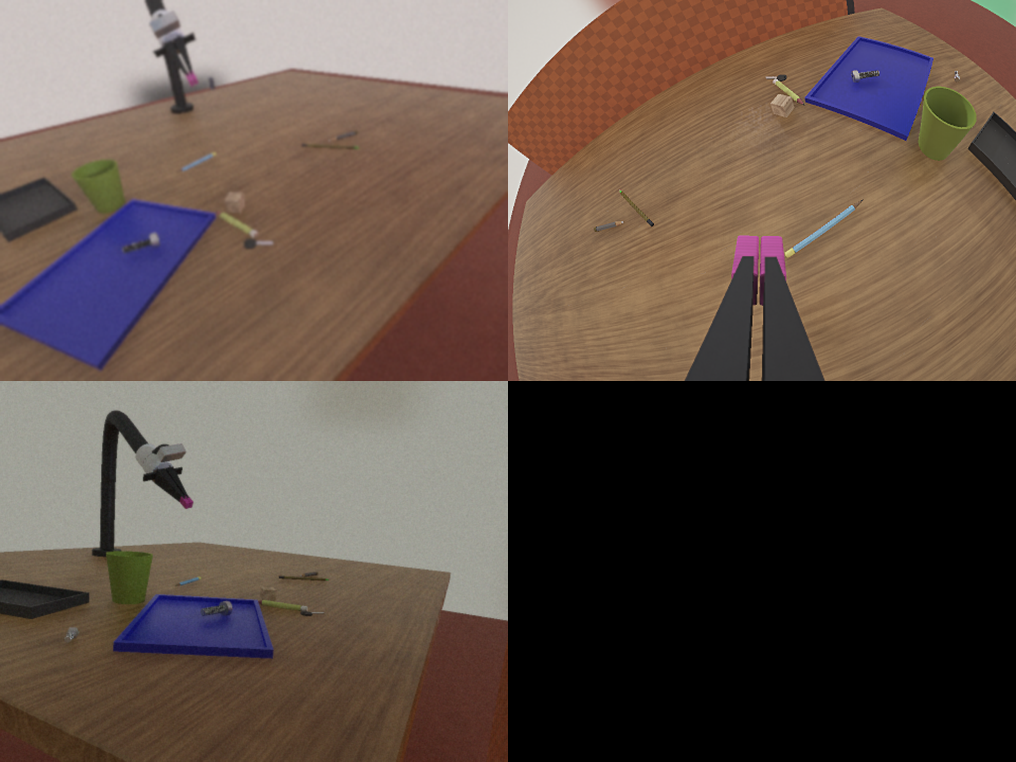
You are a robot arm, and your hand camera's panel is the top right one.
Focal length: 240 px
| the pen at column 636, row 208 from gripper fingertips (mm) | 345 |
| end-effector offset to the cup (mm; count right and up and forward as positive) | (+219, +49, +146) |
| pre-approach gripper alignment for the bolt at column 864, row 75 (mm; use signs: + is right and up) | (+185, +119) |
